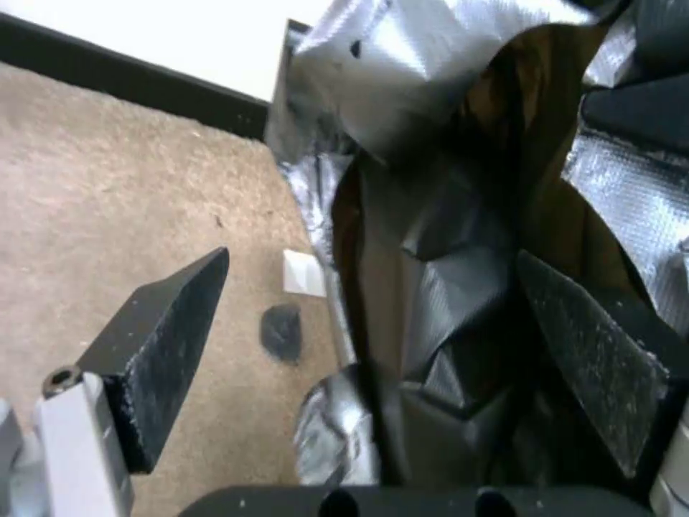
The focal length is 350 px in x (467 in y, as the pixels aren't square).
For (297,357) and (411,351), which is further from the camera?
(297,357)

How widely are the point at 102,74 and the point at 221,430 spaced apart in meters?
0.400

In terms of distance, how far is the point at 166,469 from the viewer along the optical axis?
0.315m

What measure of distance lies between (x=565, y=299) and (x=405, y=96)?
7.7cm

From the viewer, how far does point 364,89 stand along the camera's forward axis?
0.140 m

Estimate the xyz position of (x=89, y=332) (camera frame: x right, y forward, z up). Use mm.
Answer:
(-250, 344, -52)

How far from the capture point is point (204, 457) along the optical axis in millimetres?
329

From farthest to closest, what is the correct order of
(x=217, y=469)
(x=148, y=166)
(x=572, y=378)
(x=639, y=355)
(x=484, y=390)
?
(x=148, y=166) → (x=217, y=469) → (x=484, y=390) → (x=572, y=378) → (x=639, y=355)

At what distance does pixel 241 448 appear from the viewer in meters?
0.343

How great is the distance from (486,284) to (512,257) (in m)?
0.014

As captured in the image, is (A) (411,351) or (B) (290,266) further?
(B) (290,266)

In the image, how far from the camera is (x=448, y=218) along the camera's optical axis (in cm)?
13.3

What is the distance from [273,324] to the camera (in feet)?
1.363

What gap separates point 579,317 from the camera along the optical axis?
0.307 ft

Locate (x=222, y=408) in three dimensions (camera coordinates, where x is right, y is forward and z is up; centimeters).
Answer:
(-12.1, 35.4, -11.0)

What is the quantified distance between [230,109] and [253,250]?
182mm

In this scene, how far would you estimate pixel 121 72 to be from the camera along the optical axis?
47.5cm
